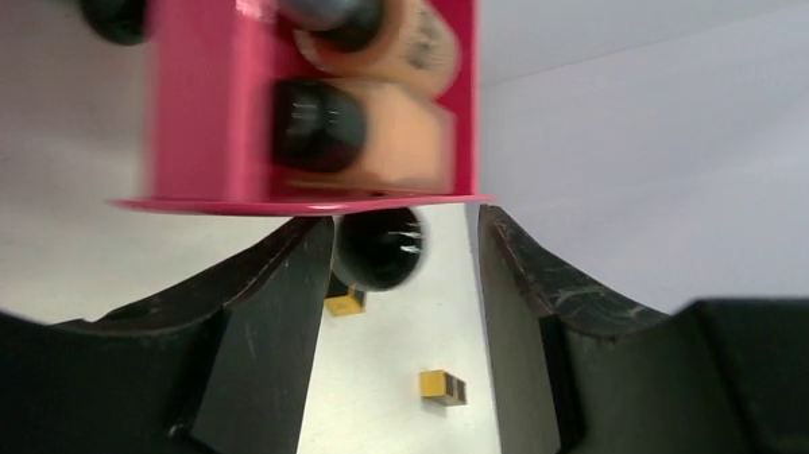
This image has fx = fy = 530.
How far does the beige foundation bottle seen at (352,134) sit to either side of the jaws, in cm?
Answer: Left: 1.2cm.
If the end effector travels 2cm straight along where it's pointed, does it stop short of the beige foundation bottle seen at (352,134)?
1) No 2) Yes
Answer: 1
